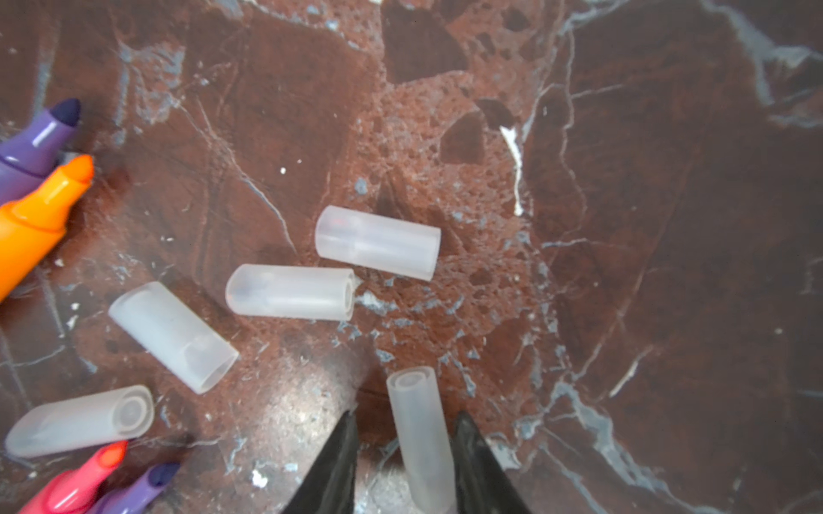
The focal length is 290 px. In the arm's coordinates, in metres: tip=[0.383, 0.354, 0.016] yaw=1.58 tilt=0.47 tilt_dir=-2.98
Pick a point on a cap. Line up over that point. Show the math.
Cap: pixel (420, 427)
Spot straight below the gripper: (397, 422)
Gap right in the picture ≈ 0.007 m
Gap up in the picture ≈ -0.001 m
Picture right, in the arm's axes = (cos(yaw), sin(yaw)) = (cos(1.58), sin(1.58)) = (-0.009, 1.000)
Picture up, in the arm's axes = (-sin(yaw), cos(yaw)) = (-1.000, -0.009)
Move = gap right × picture right + gap up × picture up = 0.007 × (-0.009, 1.000) + (-0.001) × (-1.000, -0.009) = (0.001, 0.007) m
Goal = tip + move = (0.383, 0.354) + (0.001, 0.007) = (0.384, 0.361) m
Length of the move = √(0.001² + 0.007²) = 0.007 m
Lined up to begin with (within 0.02 m)? 0.007 < 0.02, so yes
